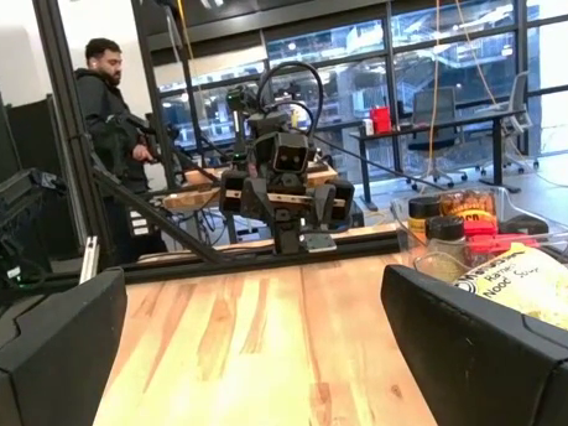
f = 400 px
**Question:** With respect to the gripper, is the snack bag located at (524, 280) located on the left or on the right? Reply in plain English.
**Answer:** Right, that's it.

**Question:** How far into the scene is the snack bag located at (524, 280), counting from the camera? Give it in cm. Reply in plain English.
**Answer:** I'd estimate 33.7 centimetres.

